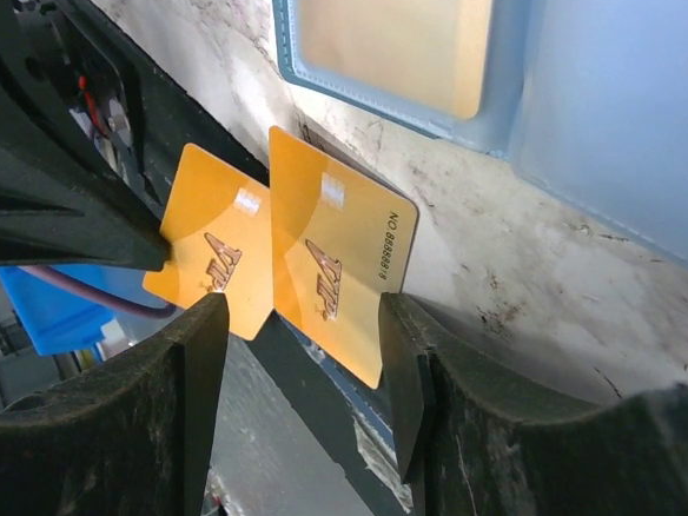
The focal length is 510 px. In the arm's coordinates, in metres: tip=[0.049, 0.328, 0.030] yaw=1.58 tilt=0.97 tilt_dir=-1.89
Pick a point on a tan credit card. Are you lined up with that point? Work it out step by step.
Tan credit card: pixel (344, 219)
Spot straight below the gripper: (351, 280)
Gap right in the image ≈ -0.005 m
Gap up in the image ≈ 0.020 m
Image right, in the arm's axes = (cos(yaw), sin(yaw)) = (cos(1.58), sin(1.58)) = (-0.009, 1.000)
Image up, in the arm's axes = (-sin(yaw), cos(yaw)) = (-1.000, -0.009)
Move = gap right * image right + gap up * image up = -0.005 * (-0.009, 1.000) + 0.020 * (-1.000, -0.009) = (-0.020, -0.005) m
Target = tip + move = (0.049, 0.328) + (-0.020, -0.005) = (0.029, 0.323) m
Length of the move = sqrt((-0.020)^2 + (-0.005)^2) = 0.021 m
Lined up (within 0.02 m)? 0.021 >= 0.02, so no
